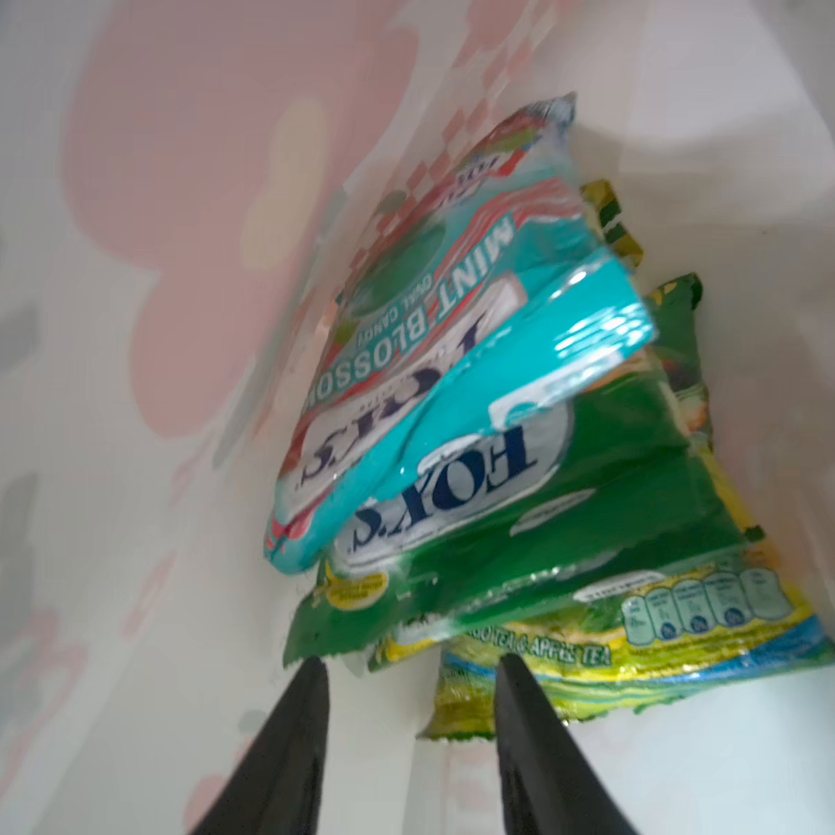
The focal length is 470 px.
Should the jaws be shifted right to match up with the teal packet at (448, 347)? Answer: Yes.
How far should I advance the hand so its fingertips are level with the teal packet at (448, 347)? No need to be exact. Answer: 5 cm.
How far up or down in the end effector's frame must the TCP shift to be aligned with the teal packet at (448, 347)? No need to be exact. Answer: 5 cm up.
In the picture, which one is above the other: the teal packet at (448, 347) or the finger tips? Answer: The teal packet at (448, 347).
